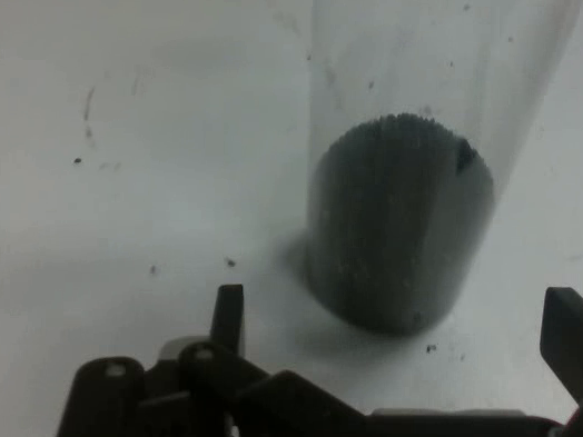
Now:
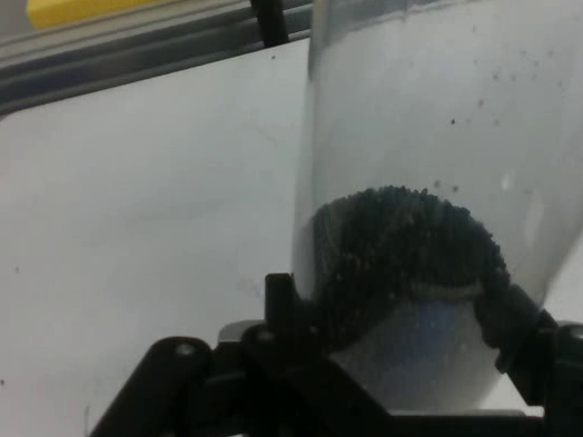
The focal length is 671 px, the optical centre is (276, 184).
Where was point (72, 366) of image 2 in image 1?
[78, 55]
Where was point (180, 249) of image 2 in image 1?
out of view
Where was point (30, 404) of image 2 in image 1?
[25, 79]
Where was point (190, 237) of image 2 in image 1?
out of view
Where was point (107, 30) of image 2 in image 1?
out of view
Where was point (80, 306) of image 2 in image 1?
[93, 5]
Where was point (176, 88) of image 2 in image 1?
out of view
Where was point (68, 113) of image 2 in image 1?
out of view
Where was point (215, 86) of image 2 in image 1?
out of view
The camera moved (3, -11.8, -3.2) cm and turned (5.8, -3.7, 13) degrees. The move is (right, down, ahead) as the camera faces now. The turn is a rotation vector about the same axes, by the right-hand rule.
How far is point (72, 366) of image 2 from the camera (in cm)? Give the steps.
Same point in image 1: (78, 55)
Lens distortion: small
Corrected for the turn = (78, 55) rotated by (-5.8, 3.7, -13) degrees = (110, 167)
Parallax in y = 167 - 366 = -199 px
Pixels from centre = 167 - 184 = -17 px
Depth = (focal length · move down - pixels from centre · move ahead) / parallax = (671 · (-11.8) - (-17) · (-3.2)) / (-199) = (-7917.8 - 54.4) / (-199) = -7972.2 / (-199) = 40.1 cm
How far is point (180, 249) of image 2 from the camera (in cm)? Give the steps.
Same point in image 1: out of view, so can't triangulate
Estimated depth ≈ 44.8 cm
